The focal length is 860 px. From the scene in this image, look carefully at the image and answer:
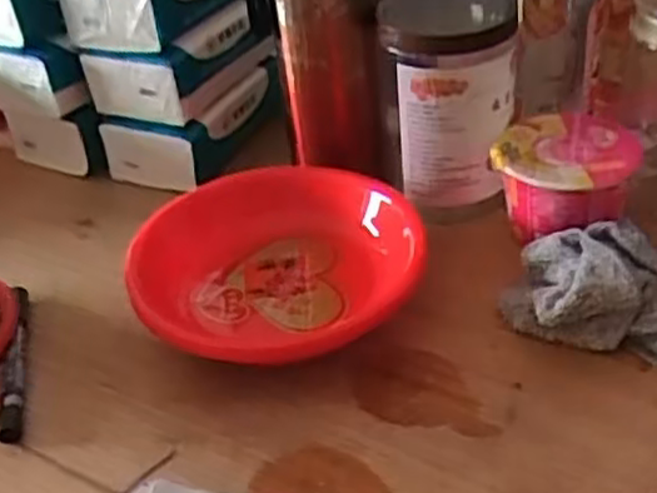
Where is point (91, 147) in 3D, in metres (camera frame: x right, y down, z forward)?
(-0.193, -0.081, 0.715)

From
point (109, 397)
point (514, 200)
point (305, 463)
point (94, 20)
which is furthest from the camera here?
point (94, 20)

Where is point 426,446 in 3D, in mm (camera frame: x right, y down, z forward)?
(54, 111, 479)

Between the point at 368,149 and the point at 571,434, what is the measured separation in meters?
0.32

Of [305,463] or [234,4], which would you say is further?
[234,4]

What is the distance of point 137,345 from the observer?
1.847 ft

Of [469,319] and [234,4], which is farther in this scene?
[234,4]

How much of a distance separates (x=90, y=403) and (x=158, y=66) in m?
0.25

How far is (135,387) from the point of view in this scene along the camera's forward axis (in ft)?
1.75

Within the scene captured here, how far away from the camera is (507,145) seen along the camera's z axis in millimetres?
594

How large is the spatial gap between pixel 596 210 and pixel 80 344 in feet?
1.16

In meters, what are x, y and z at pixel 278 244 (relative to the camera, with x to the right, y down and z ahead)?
(-0.035, -0.001, 0.607)

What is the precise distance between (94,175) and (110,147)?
3.9 cm

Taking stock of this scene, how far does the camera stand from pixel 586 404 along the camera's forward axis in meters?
0.49

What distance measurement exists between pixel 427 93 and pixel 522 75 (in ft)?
0.52

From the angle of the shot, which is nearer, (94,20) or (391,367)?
(391,367)

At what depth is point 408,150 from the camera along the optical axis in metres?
0.61

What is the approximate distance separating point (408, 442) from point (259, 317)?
13.0 centimetres

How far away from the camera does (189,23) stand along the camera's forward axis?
2.189 ft

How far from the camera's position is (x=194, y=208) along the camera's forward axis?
59.4 cm

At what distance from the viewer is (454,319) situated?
55.2 centimetres

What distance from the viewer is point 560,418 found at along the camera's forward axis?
1.586 ft

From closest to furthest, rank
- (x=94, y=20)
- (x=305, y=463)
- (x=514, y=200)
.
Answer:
(x=305, y=463), (x=514, y=200), (x=94, y=20)
